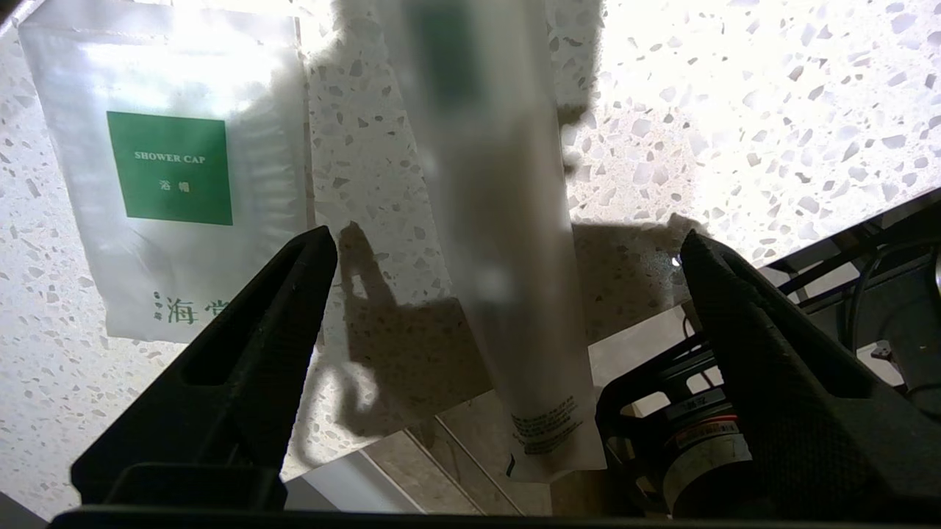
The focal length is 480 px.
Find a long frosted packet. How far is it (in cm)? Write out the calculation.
Location: (500, 220)
Opposite edges: (440, 244), (571, 227)
Apparent span = sqrt((571 - 440)**2 + (244 - 227)**2) = 132 px
Physical span ~ 3.8 cm
Distance from the camera = focal length * physical span / apparent span = 480 * 3.8 / 132 = 13.8 cm
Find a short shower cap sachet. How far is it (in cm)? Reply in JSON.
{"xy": [168, 168], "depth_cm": 12.8}
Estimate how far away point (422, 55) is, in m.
0.117
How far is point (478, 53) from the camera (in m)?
0.116
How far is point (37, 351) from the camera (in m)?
0.173
